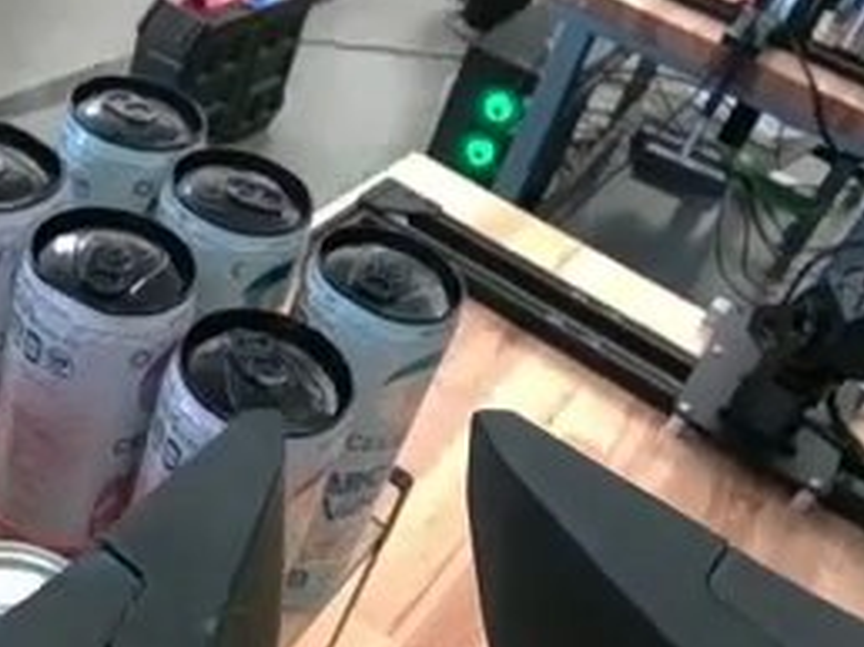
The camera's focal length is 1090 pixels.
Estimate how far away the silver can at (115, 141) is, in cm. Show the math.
Actual size ≈ 4.6 cm
Endpoints: (60, 132), (182, 153)
Size in pixels = √((182 − 60)² + (153 − 132)²) = 124 px
Distance = focal length × actual size ÷ size in pixels = 1090 × 4.6 ÷ 124 = 40.4 cm
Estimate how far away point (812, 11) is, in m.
1.69
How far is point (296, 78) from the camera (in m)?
3.16
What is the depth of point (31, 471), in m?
0.36
